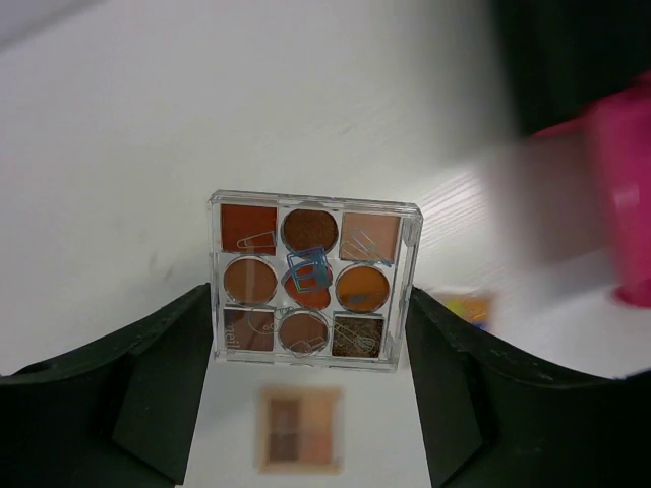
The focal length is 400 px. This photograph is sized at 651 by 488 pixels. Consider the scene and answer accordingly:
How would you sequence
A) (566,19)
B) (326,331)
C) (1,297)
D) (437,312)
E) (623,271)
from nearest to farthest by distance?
(437,312) → (326,331) → (566,19) → (623,271) → (1,297)

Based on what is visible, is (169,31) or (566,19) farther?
(169,31)

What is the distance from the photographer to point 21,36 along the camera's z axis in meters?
0.329

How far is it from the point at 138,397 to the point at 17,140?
34.8cm

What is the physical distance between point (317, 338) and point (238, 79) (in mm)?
267

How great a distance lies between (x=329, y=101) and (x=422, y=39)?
3.84 inches

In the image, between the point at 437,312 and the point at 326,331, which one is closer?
the point at 437,312

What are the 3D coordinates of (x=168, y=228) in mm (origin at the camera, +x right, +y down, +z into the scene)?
(-135, -14, 332)

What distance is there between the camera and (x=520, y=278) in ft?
1.105

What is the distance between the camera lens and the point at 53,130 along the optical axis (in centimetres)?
33.1

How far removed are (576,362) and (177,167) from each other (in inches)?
14.80

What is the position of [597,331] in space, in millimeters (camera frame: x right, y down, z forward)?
(229, 75, 337)

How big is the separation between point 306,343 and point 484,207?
0.806ft

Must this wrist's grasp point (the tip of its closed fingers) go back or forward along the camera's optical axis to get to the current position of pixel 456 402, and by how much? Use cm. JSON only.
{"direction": "back", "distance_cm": 6.1}

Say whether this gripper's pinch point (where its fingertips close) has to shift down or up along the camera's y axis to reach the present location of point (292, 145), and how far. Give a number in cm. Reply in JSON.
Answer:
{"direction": "up", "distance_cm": 10.2}

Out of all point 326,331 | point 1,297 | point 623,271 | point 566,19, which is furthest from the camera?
point 1,297

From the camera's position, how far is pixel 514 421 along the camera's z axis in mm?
60

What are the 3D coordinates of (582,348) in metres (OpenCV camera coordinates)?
(0.216, 0.088, 0.336)

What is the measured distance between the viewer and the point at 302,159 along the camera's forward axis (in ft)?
1.102

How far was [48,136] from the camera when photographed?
0.331m

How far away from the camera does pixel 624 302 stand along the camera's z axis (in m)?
0.271

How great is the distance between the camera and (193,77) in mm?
335

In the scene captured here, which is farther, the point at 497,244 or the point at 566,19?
the point at 497,244

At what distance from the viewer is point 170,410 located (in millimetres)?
105

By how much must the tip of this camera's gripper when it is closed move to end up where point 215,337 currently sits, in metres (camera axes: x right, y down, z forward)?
(-0.036, 0.016, 0.001)

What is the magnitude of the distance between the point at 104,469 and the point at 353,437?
28.8 centimetres

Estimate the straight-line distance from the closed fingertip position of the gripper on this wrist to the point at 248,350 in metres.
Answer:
0.032
